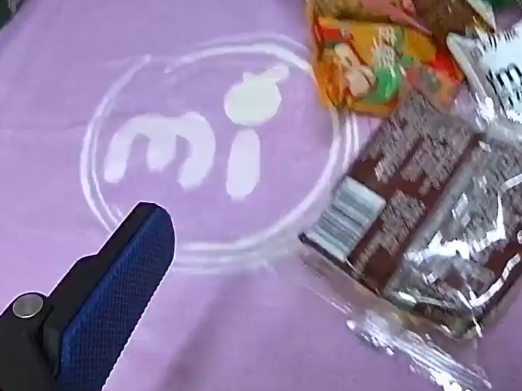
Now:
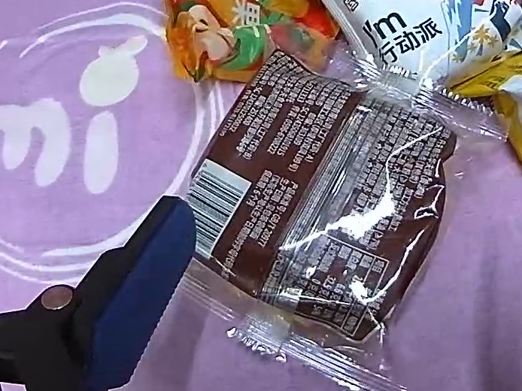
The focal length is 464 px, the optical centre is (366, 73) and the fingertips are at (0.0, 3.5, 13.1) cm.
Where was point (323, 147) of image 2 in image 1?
[448, 175]
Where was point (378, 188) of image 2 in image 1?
[491, 213]
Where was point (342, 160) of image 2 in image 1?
[463, 187]
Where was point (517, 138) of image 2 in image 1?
out of view
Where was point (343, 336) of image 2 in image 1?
[447, 334]
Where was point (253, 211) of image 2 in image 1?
[385, 224]
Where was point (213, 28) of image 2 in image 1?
[356, 66]
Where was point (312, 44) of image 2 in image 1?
[440, 86]
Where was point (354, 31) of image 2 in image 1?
[477, 77]
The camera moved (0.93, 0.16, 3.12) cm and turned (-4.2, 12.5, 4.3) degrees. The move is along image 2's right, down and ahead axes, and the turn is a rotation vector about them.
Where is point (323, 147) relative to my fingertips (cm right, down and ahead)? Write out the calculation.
Same point in image 1: (448, 175)
Lens distortion: too large to triangulate
Depth ≈ 14.9 cm
Right of the camera = (x - centre x) * depth / focal length = (323 - 366) * 14.9 / 464 = -1.4 cm
Down from the camera = (y - centre y) * depth / focal length = (147 - 73) * 14.9 / 464 = 2.4 cm
From the fingertips = (right, down, depth) - fingertips = (-1.4, 2.4, 14.9) - (0.0, 3.5, 13.1) = (-1.4, -1.1, 1.8) cm
Is that point where the fingertips would close? no
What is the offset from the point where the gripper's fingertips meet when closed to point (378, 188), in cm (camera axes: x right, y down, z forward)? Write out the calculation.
Same point in image 1: (491, 213)
Lens distortion: too large to triangulate
Depth ≈ 14.4 cm
Right of the camera = (x - centre x) * depth / focal length = (378 - 366) * 14.4 / 464 = 0.4 cm
Down from the camera = (y - centre y) * depth / focal length = (188 - 73) * 14.4 / 464 = 3.6 cm
From the fingertips = (right, down, depth) - fingertips = (0.4, 3.6, 14.4) - (0.0, 3.5, 13.1) = (0.4, 0.1, 1.3) cm
Is that point where the fingertips would close? maybe
